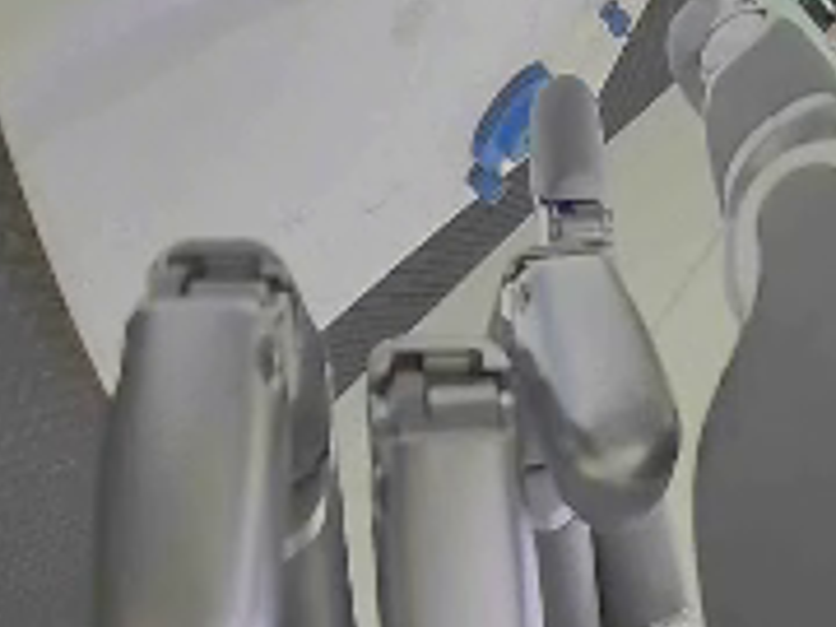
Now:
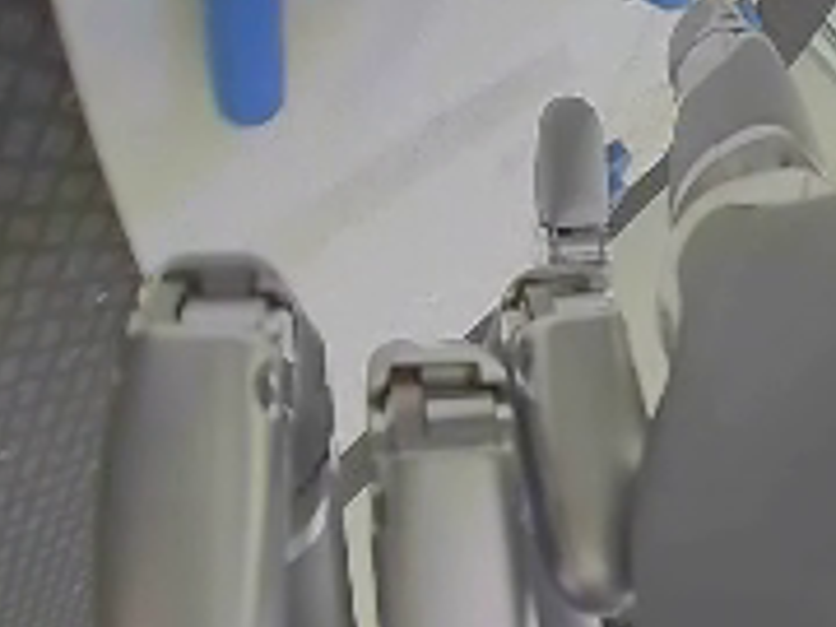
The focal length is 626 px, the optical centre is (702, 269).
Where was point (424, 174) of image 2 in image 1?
[314, 24]
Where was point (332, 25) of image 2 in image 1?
out of view
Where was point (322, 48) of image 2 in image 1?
out of view
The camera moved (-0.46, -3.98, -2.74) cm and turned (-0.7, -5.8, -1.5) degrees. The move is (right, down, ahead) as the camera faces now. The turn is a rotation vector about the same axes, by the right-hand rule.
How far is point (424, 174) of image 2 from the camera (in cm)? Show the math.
Match in image 1: (314, 24)
Lens distortion: too large to triangulate
Estimated depth ≈ 20.6 cm
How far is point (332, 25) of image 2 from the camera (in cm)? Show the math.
Match in image 1: out of view, so can't triangulate
Estimated depth ≈ 12.0 cm
